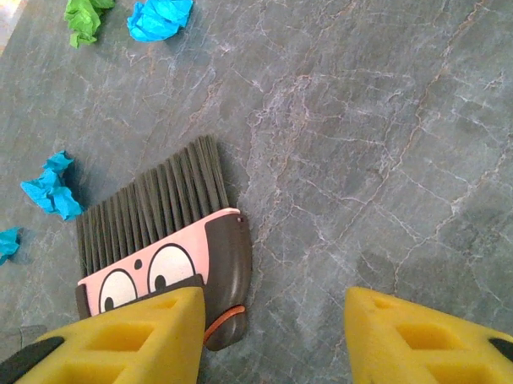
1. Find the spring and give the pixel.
I can't see the spring here.
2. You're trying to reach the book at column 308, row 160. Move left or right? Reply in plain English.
No book in view, so I can't say.
3. Locate a brush and estimate the distance from the camera (centimeters).
column 169, row 249, 19.9 cm
